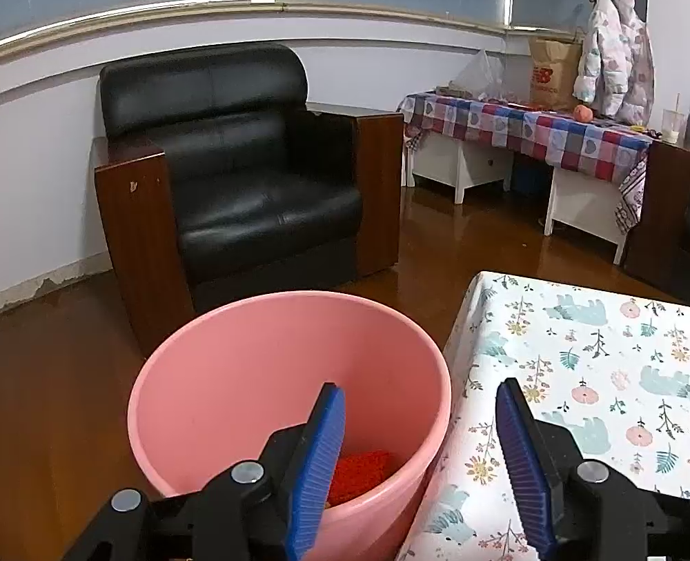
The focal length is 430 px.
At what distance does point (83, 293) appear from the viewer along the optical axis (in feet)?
4.689

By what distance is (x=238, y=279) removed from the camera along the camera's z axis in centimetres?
113.1

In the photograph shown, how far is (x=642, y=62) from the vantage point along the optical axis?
1389 mm

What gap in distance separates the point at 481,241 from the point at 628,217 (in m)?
0.617

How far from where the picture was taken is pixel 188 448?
11.98 inches

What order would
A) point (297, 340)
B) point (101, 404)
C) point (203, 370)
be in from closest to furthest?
1. point (203, 370)
2. point (297, 340)
3. point (101, 404)

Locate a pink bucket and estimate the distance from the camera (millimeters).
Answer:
(250,372), 372 millimeters

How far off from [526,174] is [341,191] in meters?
1.414

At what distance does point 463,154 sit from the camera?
1970 mm

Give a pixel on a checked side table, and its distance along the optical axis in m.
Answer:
[526, 132], 1.585 m

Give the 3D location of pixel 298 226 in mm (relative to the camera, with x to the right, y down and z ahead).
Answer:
(-129, -146, 1152)

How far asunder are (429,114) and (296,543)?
216.9cm

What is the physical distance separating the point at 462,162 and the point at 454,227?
0.396 meters

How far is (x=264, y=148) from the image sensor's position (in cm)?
146.2

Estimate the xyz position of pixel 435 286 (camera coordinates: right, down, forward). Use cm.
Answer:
(29.9, 2.1, 139.3)

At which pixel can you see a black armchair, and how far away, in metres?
[239,180], 1.318 metres

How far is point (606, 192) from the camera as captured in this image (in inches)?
55.35

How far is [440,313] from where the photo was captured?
125.5cm

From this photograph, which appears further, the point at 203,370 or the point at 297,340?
the point at 297,340

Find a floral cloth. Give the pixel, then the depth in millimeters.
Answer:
[637,372], 301 millimeters

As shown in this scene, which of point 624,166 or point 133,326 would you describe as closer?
point 133,326
